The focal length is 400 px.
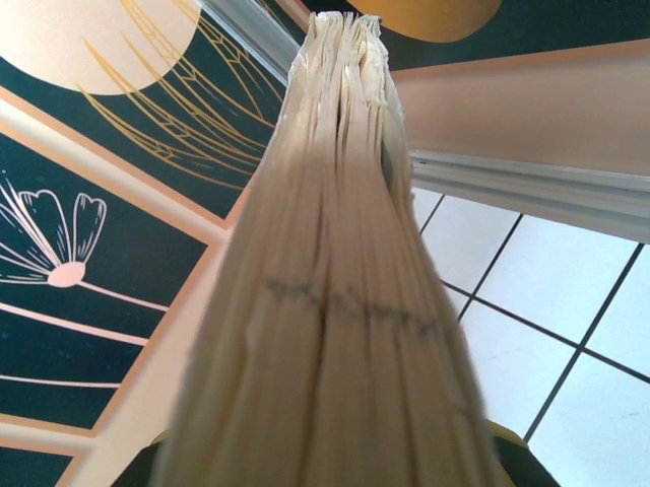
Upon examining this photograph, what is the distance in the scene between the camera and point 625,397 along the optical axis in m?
0.265

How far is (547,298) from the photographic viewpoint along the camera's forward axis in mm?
329

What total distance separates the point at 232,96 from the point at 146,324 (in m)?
0.336

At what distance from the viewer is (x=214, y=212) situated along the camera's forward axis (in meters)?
0.569

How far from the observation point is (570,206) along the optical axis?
1.155 ft

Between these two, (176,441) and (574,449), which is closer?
(176,441)

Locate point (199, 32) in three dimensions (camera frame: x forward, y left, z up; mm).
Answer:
(497, 156, 269)

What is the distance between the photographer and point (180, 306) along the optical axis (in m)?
0.579

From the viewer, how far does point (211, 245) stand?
57.9 centimetres

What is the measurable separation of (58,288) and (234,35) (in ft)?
1.281

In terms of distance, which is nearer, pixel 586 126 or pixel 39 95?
pixel 586 126

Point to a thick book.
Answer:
(335,304)

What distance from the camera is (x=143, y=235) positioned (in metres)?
0.527

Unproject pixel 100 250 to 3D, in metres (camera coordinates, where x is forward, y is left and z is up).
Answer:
(0.505, 0.285, -0.003)

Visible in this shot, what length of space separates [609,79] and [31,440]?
74.2cm

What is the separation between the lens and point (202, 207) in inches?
21.96

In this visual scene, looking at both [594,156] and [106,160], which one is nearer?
[594,156]

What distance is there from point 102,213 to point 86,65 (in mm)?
170
